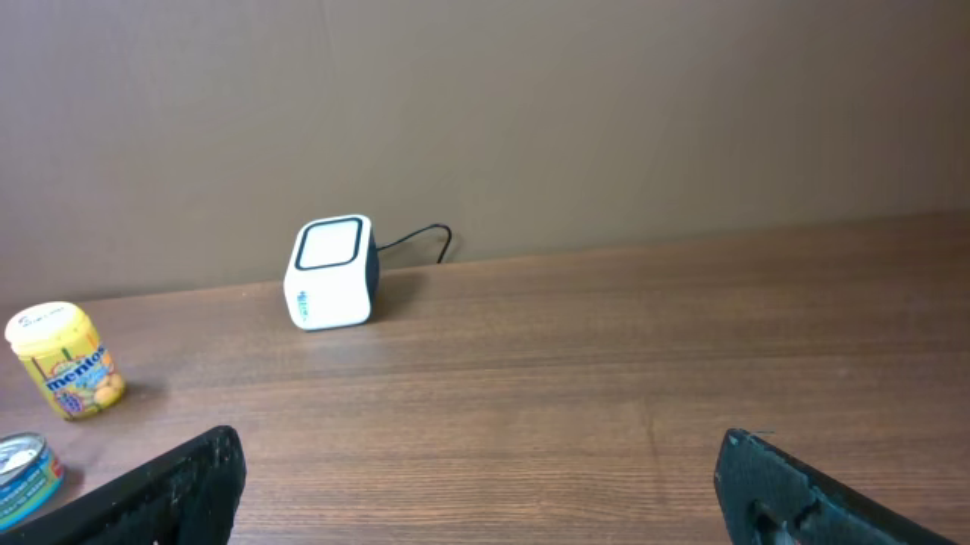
### What horizontal-and-vertical displacement aligns the gripper with the small tin can at x=32, y=471? I need it in mm.
The move is 323mm to the left and 206mm down.

### Advance the TCP 300mm along its approach direction: would it remain short of the small tin can at x=32, y=471? Yes or no?
no

